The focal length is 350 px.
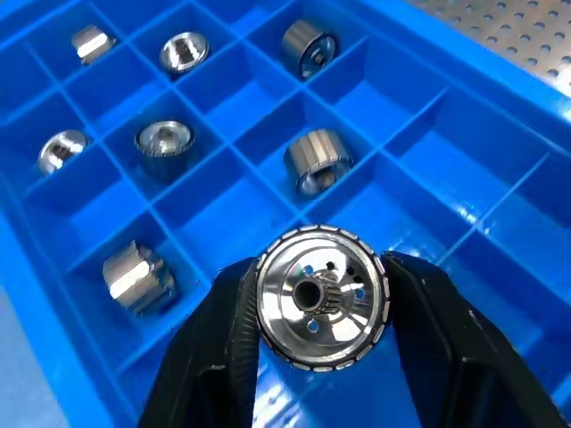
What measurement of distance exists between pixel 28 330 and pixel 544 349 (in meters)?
0.211

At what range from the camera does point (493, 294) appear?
6.43 inches

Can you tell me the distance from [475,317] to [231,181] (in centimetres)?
15.6

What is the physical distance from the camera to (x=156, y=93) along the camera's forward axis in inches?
9.54

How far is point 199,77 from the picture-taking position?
0.688 feet

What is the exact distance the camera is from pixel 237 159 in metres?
0.189

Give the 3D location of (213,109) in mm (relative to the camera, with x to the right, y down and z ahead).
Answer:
(-48, -73, 232)

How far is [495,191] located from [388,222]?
0.197 feet

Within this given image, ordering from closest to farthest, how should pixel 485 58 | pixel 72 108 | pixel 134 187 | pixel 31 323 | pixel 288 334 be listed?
pixel 288 334 → pixel 31 323 → pixel 485 58 → pixel 134 187 → pixel 72 108

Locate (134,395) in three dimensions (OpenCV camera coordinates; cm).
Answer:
(-5.9, 6.9, 13.6)

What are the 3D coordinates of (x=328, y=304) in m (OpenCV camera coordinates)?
(0.012, 0.023, 0.094)

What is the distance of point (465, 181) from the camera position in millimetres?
190

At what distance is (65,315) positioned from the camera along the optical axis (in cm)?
14.3

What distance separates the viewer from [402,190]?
0.176m

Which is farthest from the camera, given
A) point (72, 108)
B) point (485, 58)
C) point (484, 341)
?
point (72, 108)

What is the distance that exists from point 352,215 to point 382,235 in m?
0.019

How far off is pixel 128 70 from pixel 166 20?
42 millimetres

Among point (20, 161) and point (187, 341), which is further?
point (20, 161)

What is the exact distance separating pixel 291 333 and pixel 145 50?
0.723 feet

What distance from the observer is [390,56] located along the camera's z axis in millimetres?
192

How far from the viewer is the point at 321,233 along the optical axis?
0.102m

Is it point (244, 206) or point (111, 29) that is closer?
point (244, 206)

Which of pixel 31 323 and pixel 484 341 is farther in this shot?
pixel 31 323
